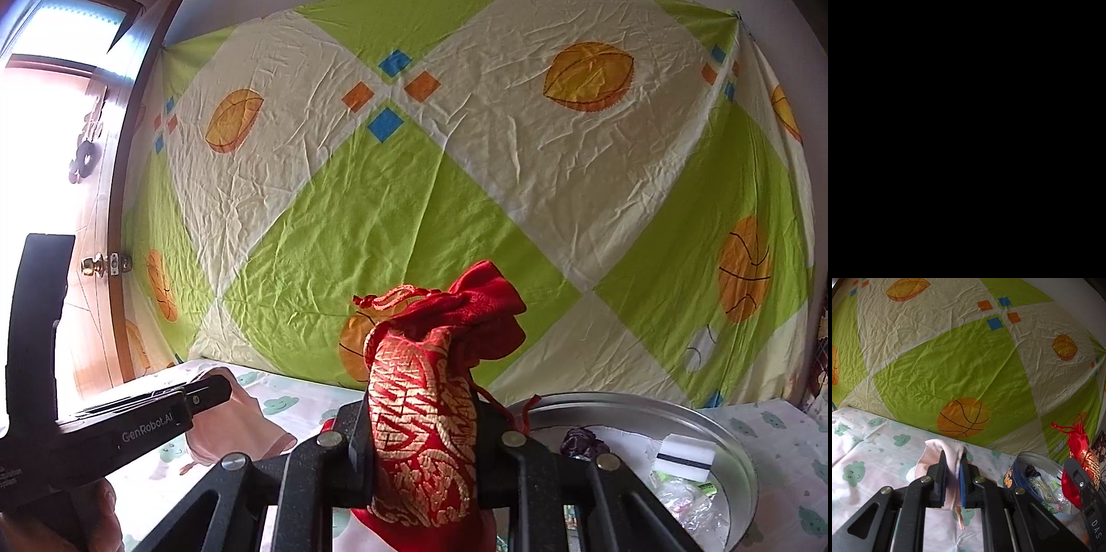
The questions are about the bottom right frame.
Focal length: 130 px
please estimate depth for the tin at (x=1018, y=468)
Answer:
0.260 meters
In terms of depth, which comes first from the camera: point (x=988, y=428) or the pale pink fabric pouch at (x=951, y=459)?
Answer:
The pale pink fabric pouch at (x=951, y=459)
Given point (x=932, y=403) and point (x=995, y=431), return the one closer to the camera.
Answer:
Point (x=932, y=403)
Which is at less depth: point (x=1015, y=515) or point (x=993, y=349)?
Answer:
Point (x=1015, y=515)
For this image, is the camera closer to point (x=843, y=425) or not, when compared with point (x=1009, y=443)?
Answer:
Yes
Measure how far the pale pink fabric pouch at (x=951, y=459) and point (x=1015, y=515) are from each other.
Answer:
0.068 meters
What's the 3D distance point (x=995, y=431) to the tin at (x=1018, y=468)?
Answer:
0.175 meters
